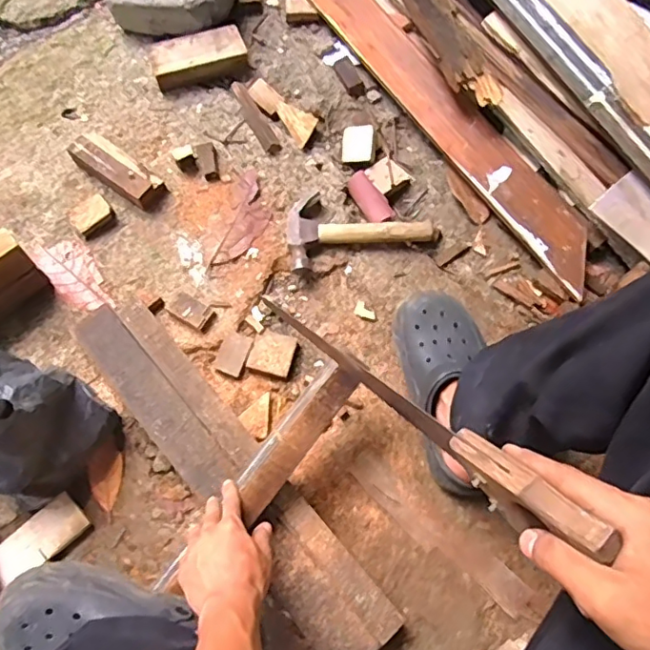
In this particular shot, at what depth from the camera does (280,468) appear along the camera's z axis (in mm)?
637

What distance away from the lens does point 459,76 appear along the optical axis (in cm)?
82.1

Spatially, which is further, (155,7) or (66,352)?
(155,7)

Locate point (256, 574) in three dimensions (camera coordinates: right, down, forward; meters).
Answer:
(-0.065, 0.239, 0.536)

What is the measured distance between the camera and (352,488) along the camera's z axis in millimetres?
749

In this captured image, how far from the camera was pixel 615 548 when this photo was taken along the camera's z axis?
1.003 feet

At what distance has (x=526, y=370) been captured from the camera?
528 millimetres

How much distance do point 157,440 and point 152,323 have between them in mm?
157

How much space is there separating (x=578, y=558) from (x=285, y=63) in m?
0.889

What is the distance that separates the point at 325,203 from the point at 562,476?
24.45 inches

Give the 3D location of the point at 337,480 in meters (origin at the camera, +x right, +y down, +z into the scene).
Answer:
(0.017, 0.209, 0.749)

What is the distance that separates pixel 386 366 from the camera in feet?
2.646

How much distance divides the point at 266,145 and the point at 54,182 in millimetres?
334

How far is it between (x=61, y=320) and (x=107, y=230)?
0.503ft

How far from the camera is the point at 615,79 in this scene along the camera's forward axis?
81.9 centimetres

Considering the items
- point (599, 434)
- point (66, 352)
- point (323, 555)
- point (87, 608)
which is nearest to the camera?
point (599, 434)

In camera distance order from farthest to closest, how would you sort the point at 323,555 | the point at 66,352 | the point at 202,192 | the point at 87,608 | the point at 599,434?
the point at 202,192
the point at 66,352
the point at 323,555
the point at 87,608
the point at 599,434

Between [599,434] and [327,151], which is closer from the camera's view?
[599,434]

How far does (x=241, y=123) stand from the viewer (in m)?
0.910

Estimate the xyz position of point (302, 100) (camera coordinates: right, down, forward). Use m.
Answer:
(-0.038, -0.378, 0.942)

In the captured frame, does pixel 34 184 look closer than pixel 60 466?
No

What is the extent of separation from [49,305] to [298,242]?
37.3 cm

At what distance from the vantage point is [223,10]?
35.65 inches
